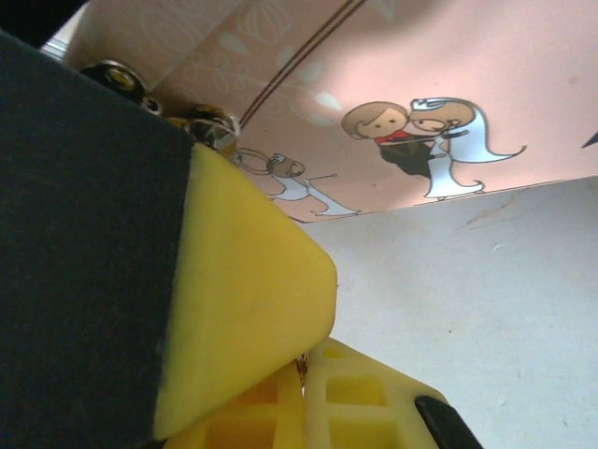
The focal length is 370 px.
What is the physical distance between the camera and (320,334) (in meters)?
0.069

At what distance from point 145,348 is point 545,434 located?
0.112 metres

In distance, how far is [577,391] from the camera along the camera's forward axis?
0.316 ft

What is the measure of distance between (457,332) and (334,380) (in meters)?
0.070

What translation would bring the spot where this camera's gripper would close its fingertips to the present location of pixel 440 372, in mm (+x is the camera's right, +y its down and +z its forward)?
(47, 16, 29)

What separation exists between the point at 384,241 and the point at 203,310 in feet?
0.375

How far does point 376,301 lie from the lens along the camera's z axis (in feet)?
0.483

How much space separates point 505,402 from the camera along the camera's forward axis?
10.8 centimetres

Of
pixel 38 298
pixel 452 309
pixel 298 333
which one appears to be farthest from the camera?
pixel 452 309

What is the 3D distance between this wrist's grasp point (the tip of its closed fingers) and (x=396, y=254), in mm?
66

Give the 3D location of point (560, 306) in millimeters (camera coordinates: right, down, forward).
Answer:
(74, 23, 102)

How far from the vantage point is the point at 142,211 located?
4.3cm

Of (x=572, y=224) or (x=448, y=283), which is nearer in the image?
(x=572, y=224)

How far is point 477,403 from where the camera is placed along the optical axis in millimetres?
113

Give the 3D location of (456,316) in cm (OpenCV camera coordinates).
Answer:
(5.4, 3.1, 12.3)

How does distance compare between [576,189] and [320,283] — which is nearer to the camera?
[320,283]

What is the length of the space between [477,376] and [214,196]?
108mm

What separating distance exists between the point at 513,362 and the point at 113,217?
11.6 cm

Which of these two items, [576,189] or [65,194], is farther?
[576,189]

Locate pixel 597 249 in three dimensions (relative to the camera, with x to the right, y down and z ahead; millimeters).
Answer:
(81, 7, 98)

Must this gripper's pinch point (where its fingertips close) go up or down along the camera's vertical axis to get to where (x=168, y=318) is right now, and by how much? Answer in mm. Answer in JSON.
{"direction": "up", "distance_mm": 23}

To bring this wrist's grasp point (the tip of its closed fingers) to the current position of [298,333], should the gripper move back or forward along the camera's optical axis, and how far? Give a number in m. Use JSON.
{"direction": "back", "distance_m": 0.031}

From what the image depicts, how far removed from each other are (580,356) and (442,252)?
0.159 ft

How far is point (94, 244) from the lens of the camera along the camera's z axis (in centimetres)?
4.0

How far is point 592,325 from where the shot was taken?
0.096 metres

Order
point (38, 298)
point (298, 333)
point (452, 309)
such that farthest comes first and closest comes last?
point (452, 309) > point (298, 333) > point (38, 298)

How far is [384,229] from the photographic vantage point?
150 millimetres
